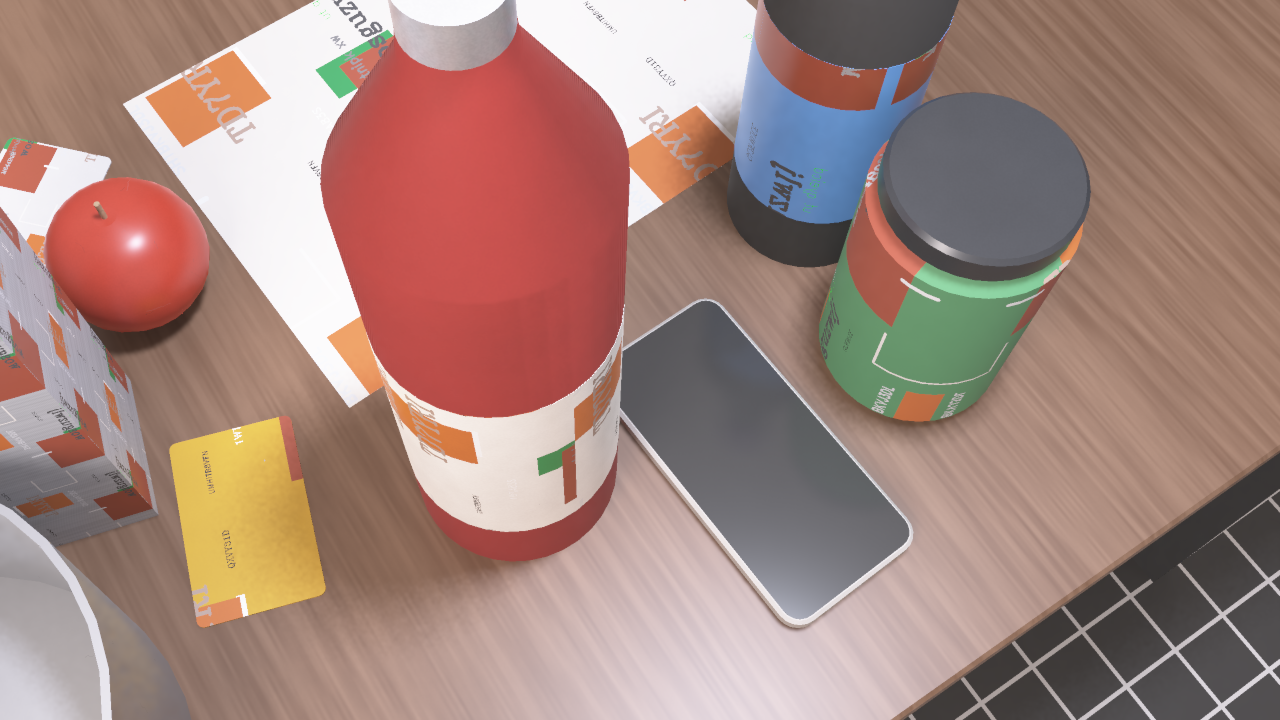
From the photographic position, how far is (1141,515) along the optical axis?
22.96 inches

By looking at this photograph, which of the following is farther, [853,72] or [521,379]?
[853,72]

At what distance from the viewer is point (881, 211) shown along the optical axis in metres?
0.500

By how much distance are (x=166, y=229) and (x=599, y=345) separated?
246 millimetres

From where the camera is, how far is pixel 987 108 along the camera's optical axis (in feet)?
1.650

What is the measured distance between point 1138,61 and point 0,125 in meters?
0.585

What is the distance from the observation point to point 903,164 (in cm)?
49.0

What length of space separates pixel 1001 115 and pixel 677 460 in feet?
0.653

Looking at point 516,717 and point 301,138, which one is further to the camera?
point 301,138

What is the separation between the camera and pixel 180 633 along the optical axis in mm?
547

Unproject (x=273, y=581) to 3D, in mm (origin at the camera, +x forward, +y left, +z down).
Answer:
(557, 155, 94)

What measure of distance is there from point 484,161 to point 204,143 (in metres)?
0.372

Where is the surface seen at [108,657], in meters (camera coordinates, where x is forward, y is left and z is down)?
(0.431, 0.174, 0.098)

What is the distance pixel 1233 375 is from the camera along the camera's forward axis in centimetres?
61.5

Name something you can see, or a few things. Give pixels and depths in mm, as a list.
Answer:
- jar (951, 253): 475 mm
- phone (757, 464): 579 mm

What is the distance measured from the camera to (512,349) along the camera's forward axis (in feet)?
1.259

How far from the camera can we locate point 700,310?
61.2 cm

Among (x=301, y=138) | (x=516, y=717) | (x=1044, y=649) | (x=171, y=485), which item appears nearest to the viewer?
(x=516, y=717)
